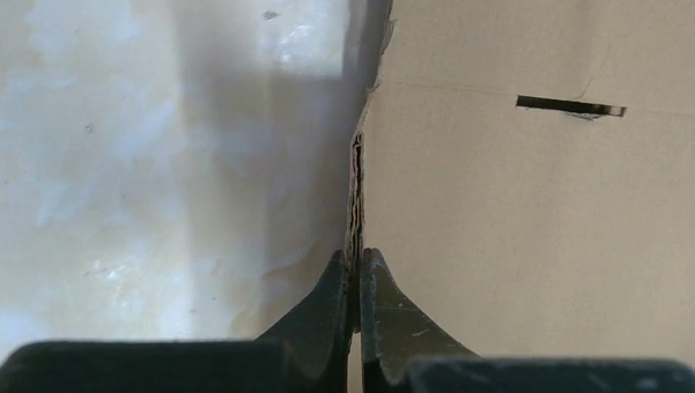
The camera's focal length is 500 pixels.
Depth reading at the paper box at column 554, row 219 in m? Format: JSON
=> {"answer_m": 0.225}
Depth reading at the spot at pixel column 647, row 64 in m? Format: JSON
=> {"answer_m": 0.213}
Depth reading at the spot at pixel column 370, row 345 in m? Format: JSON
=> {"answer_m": 0.080}
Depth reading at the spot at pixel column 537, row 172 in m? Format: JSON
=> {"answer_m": 0.212}
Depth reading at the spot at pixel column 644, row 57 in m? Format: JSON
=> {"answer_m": 0.211}
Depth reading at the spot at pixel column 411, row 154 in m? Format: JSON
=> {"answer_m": 0.190}
